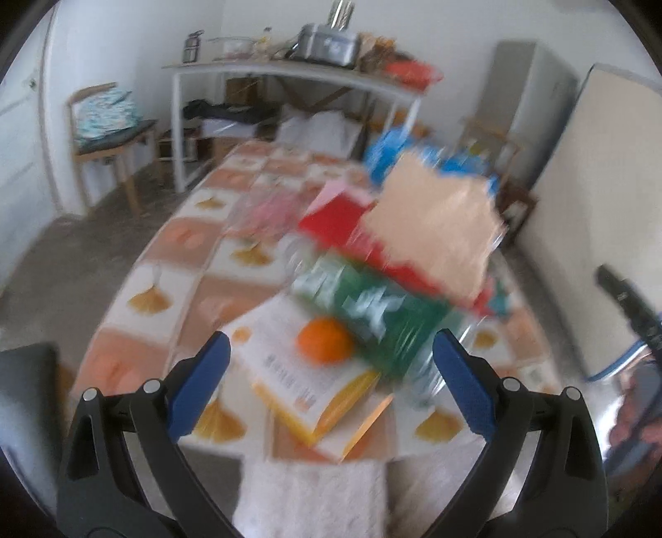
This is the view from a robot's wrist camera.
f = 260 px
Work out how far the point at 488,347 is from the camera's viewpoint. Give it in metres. 0.265 metres.
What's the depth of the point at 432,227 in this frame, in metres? 0.221 metres.
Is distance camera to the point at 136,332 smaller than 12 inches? Yep.
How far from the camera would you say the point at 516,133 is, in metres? 1.366 metres.
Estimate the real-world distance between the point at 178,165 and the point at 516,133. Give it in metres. 2.290 metres.
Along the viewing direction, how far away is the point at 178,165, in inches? 44.5 inches.
